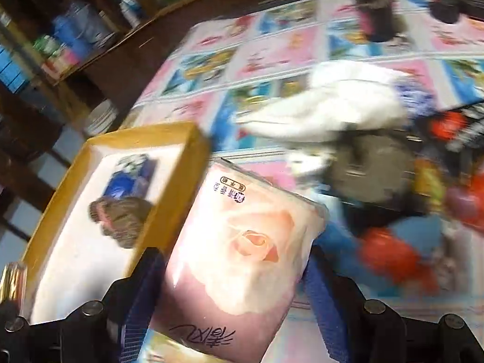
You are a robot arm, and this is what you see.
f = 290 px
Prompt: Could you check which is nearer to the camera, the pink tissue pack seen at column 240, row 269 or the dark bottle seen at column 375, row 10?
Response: The pink tissue pack.

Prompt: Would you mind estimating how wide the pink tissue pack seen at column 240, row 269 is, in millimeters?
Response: 47 millimeters.

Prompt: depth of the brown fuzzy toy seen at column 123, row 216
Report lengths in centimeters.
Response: 29.2 centimeters.

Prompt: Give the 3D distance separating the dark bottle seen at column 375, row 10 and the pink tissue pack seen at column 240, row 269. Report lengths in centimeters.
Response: 39.5 centimeters.

